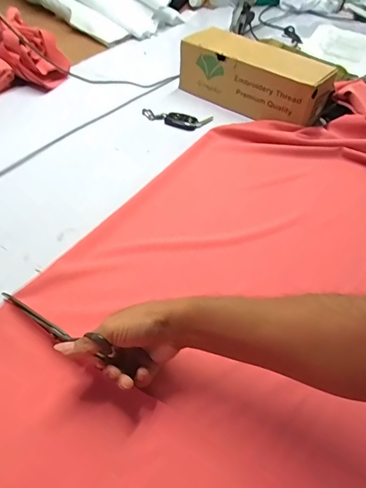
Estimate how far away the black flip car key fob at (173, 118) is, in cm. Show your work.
Edges: (141, 113), (212, 121)
True span ≈ 15.9 cm
Span in the image = √((212 − 141)² + (121 − 113)²) = 71 px
Focal length ≈ 360 px
Depth = focal length × true span ÷ span in the image = 360 × 15.9 ÷ 71 = 80.6 cm
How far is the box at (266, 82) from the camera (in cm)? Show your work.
Edges: (180, 52), (326, 102)
True span ≈ 36.3 cm
Span in the image = √((326 − 180)² + (102 − 52)²) = 154 px
Depth = focal length × true span ÷ span in the image = 360 × 36.3 ÷ 154 = 84.9 cm
